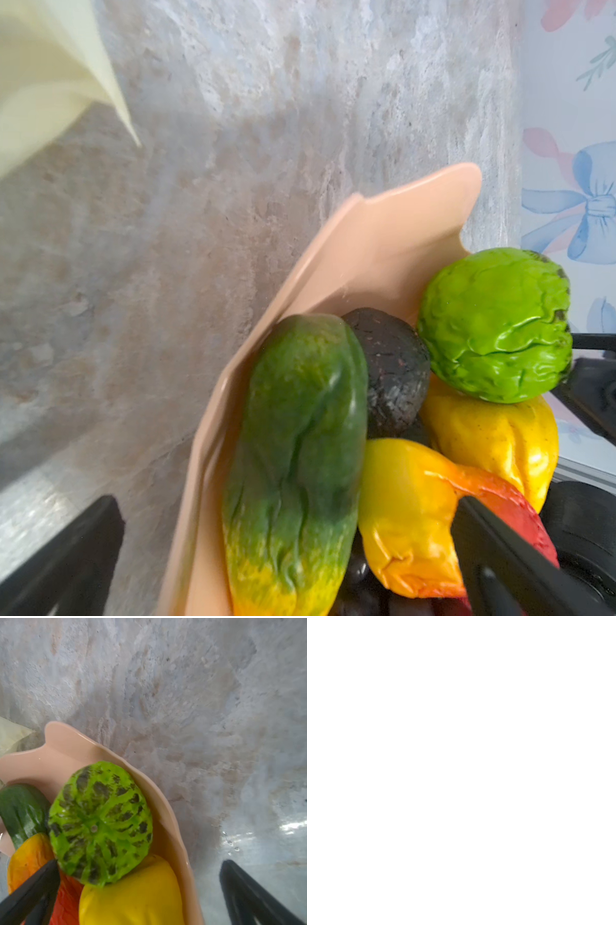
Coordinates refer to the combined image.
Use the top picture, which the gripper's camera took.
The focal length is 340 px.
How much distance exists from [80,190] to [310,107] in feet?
0.35

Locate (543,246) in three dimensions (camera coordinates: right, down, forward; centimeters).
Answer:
(33.6, -8.3, 51.1)

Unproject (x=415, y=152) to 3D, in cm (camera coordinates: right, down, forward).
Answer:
(7.2, -9.8, 23.8)

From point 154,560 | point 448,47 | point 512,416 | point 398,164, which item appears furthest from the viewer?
point 448,47

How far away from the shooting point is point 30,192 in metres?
0.09

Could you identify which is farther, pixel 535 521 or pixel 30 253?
pixel 535 521

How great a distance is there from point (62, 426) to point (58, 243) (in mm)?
51

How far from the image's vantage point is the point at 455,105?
0.906 feet

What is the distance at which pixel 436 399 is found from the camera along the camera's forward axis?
6.46 inches

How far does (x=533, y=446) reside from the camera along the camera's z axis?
0.15 m

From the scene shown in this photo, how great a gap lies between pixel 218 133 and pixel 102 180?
0.150 ft

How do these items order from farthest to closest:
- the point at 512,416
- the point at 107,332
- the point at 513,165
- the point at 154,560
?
the point at 513,165
the point at 512,416
the point at 154,560
the point at 107,332

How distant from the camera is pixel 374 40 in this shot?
0.19 metres

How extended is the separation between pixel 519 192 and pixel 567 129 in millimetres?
92

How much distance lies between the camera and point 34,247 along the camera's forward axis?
0.09 metres

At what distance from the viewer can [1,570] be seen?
0.303ft

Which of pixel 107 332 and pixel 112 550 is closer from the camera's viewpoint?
pixel 112 550

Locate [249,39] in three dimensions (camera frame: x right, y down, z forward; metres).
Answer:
(-0.022, -0.095, 0.132)

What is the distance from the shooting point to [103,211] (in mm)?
101

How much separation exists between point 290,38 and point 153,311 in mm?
120

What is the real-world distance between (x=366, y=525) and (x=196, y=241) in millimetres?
108

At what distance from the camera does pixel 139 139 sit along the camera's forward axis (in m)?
0.11

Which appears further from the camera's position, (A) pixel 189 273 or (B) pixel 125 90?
(A) pixel 189 273
